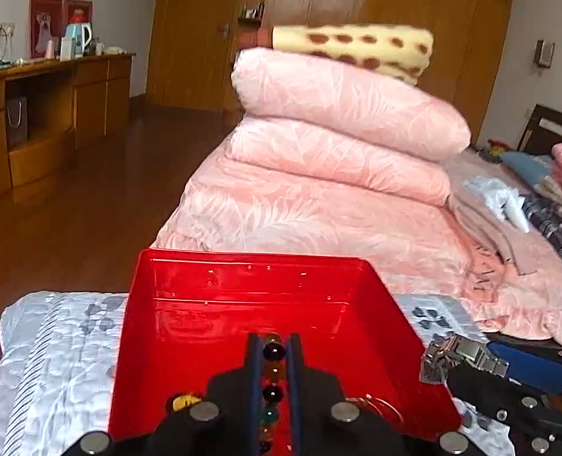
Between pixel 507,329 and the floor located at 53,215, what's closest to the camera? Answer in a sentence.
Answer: It's pixel 507,329.
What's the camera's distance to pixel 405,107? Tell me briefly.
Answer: 84.0 cm.
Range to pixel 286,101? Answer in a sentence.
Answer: It's roughly 85.2 cm from the lens.
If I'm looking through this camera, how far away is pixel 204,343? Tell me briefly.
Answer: 32.7 cm from the camera.
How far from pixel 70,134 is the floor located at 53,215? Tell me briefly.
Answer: 70.1 cm
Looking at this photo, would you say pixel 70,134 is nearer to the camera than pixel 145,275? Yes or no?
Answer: no
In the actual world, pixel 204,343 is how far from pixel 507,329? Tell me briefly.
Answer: About 88.1 cm.
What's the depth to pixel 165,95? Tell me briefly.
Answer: About 372.2 cm from the camera.
